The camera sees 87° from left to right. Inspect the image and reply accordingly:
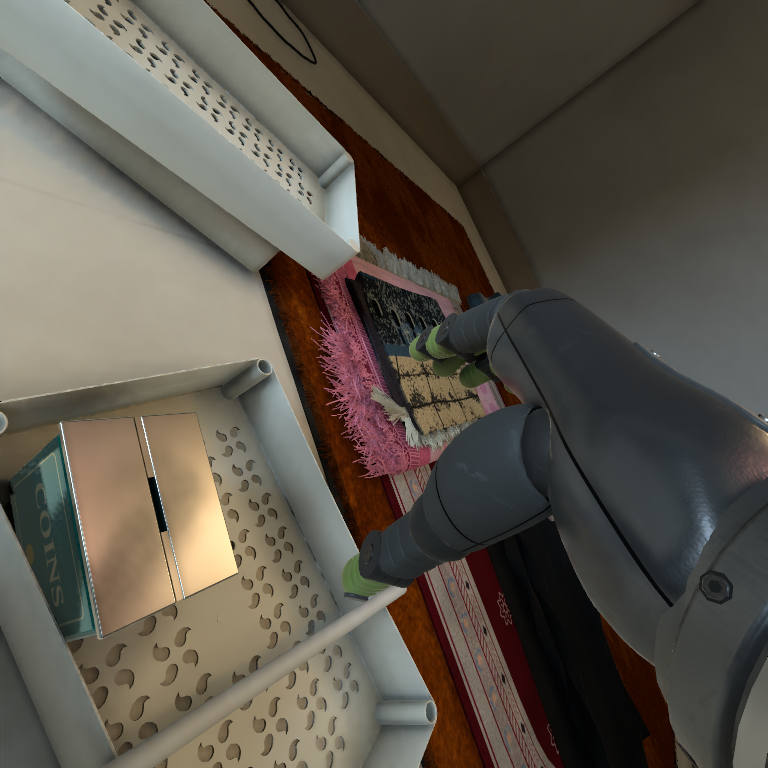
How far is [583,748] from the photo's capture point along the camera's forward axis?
0.636 metres

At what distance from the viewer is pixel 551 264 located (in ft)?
6.024

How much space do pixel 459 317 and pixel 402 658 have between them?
33.8cm

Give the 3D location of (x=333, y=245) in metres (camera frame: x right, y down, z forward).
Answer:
(-0.057, -0.156, 0.454)

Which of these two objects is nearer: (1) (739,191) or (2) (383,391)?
(2) (383,391)

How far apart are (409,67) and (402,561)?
169.0cm

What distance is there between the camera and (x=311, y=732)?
1.054 feet

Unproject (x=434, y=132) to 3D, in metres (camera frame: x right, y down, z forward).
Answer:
(0.210, -1.045, 1.675)

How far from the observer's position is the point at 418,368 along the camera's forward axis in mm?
665

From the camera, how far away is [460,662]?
1.604 feet

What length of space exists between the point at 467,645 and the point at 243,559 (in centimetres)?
34.1

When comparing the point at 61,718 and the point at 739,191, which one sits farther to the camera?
the point at 739,191

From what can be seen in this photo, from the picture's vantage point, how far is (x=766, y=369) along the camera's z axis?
57.09 inches

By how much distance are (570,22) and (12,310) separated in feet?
6.322

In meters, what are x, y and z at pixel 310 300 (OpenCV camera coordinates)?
(-0.104, -0.118, 0.568)

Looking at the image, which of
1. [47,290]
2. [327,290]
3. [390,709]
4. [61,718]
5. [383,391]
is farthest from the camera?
[327,290]

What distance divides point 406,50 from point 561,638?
1.659 meters

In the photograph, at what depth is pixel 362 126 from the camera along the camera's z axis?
117.2 centimetres

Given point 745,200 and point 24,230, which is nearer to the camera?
point 24,230

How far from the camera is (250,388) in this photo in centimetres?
39.3

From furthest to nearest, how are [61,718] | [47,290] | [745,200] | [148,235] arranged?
[745,200]
[148,235]
[47,290]
[61,718]

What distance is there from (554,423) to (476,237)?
78.42 inches

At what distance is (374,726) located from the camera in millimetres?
369
